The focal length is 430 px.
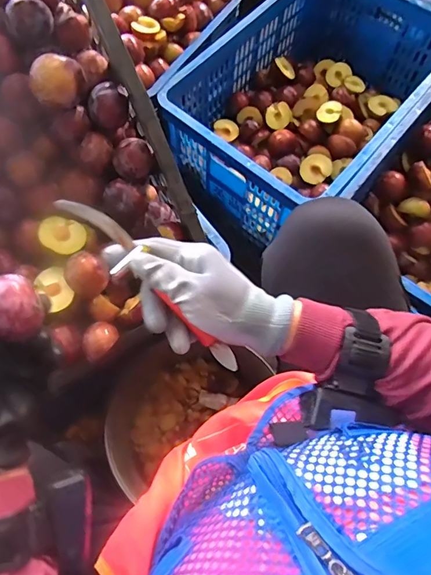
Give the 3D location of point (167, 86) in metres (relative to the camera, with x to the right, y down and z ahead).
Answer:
(-0.087, -0.361, 0.742)

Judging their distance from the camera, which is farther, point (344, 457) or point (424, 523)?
point (344, 457)

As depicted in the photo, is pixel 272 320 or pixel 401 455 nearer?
pixel 401 455

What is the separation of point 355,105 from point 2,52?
0.734 metres

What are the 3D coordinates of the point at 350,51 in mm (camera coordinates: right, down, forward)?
(327, -577, 1028)

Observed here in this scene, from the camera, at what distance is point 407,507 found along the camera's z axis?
247 mm

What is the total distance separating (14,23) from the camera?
44.6cm

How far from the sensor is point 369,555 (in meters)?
0.224

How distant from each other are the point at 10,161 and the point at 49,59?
0.133 metres

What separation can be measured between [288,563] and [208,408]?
499 millimetres

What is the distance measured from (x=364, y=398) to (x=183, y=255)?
0.600 feet

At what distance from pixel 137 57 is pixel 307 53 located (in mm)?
560

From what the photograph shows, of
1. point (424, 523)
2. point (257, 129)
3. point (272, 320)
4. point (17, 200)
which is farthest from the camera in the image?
point (257, 129)

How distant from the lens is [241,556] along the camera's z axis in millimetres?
263

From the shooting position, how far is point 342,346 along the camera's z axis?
341 millimetres

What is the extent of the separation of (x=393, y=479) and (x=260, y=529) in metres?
0.085

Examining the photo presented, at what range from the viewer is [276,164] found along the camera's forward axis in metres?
0.916

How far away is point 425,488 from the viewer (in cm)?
25.6

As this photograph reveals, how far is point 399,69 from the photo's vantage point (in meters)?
0.977

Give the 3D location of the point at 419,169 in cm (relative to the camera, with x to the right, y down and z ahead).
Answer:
(36.5, -21.4, 78.0)

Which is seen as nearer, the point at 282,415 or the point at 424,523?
the point at 424,523

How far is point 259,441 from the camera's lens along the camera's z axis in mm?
435

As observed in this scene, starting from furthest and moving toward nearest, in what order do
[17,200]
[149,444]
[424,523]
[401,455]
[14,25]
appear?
[149,444], [17,200], [14,25], [401,455], [424,523]
